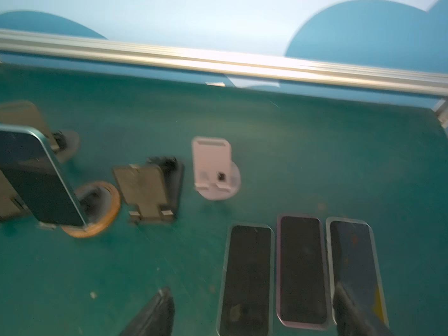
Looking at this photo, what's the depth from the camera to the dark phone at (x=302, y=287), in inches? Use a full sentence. The dark phone at (x=302, y=287) lies at roughly 12.3 inches from the camera.
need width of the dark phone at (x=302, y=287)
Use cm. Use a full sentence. To grasp the dark phone at (x=302, y=287), the gripper must open about 7.6 centimetres.
